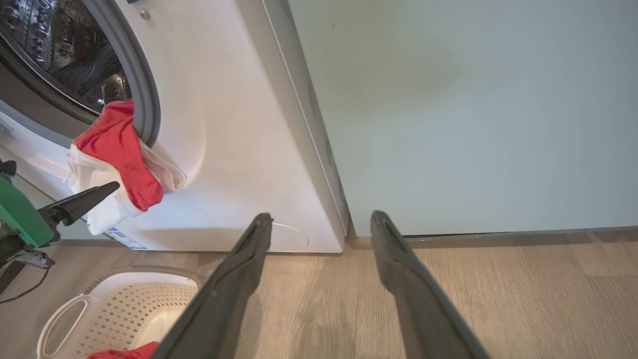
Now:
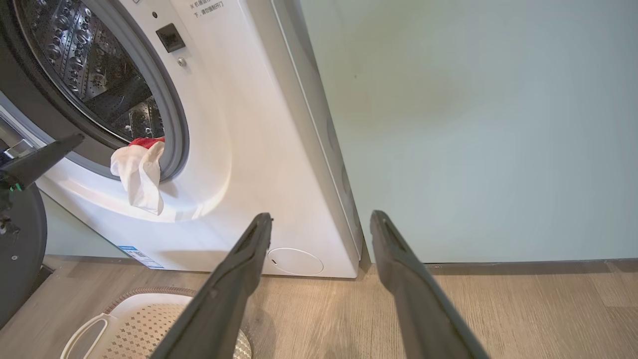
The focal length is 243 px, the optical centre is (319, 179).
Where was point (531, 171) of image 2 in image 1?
[519, 136]
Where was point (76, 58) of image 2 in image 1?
[38, 24]
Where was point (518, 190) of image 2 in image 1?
[504, 156]
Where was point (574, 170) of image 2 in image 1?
[563, 134]
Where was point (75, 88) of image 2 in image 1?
[39, 57]
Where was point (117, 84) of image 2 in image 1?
[87, 54]
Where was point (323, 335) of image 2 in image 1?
[309, 309]
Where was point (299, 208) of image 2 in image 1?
[281, 180]
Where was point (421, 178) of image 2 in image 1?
[406, 145]
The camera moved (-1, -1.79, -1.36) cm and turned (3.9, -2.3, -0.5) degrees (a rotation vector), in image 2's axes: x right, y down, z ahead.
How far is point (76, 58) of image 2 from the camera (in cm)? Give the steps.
Match in image 1: (38, 24)
Lens distortion: too large to triangulate
Estimated depth ≈ 44.3 cm
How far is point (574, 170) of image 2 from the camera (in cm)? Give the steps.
Match in image 1: (563, 134)
Lens distortion: too large to triangulate
Estimated depth ≈ 23.5 cm
